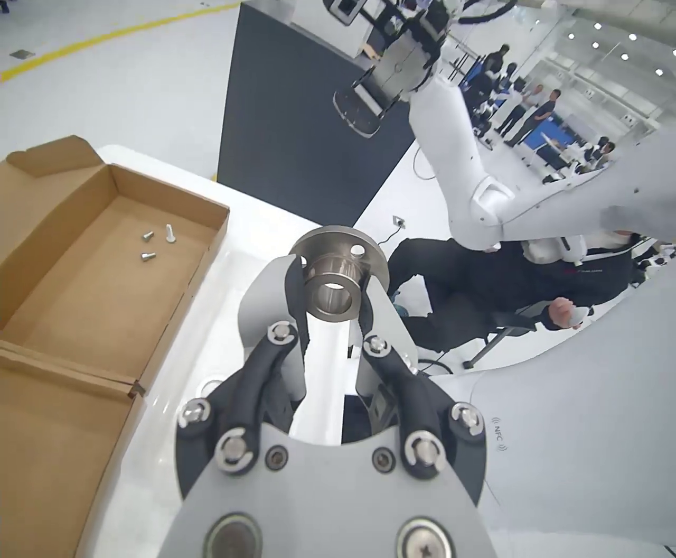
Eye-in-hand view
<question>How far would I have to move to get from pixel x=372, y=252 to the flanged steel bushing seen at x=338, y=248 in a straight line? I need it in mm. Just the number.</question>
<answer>17</answer>
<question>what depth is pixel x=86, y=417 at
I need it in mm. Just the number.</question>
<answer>283</answer>
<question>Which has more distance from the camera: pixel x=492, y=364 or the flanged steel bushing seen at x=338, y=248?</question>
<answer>pixel x=492, y=364</answer>
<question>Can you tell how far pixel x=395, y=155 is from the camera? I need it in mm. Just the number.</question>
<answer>1070</answer>
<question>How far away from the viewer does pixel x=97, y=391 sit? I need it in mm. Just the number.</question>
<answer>294</answer>
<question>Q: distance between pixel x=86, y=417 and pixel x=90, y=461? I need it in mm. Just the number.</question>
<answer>50</answer>
